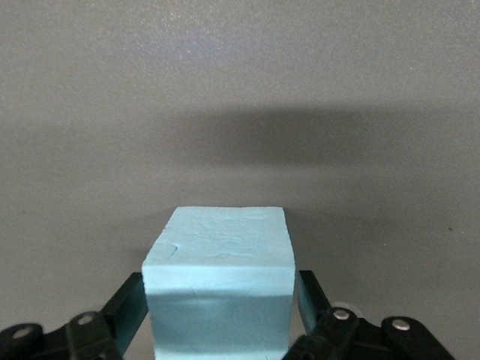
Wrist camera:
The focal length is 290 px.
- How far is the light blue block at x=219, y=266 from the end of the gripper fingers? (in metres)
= 0.062
